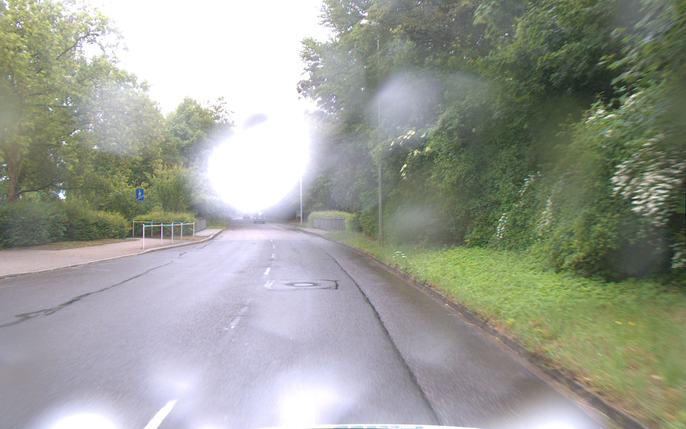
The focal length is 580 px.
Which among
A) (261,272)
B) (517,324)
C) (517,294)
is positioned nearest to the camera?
(517,324)

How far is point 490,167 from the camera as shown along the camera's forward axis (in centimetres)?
1646

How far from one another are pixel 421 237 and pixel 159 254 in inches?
427

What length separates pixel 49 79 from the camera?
2382 cm

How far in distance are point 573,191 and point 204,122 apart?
60242 mm

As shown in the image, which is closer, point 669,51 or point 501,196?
point 669,51

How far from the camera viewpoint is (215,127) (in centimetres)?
6569

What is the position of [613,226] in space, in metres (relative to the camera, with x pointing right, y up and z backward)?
(3.89, -0.22, -8.48)

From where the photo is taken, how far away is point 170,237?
3422 cm

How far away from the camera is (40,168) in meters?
32.7

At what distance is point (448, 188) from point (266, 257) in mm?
7018

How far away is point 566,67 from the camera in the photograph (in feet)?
45.0

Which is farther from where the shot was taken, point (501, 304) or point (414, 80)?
point (414, 80)

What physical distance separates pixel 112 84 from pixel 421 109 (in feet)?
49.3

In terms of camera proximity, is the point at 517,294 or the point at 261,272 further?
the point at 261,272

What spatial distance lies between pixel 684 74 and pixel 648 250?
9.92ft

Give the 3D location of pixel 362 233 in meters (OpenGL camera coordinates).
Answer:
(0.84, -1.27, -34.04)

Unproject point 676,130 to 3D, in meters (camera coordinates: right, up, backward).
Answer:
(3.69, 0.86, -6.49)

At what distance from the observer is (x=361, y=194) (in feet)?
115

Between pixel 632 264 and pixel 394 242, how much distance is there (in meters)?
14.2

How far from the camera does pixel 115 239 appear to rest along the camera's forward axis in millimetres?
30658

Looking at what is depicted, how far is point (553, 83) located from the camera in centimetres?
1442

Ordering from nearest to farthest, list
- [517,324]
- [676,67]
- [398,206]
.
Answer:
[676,67]
[517,324]
[398,206]
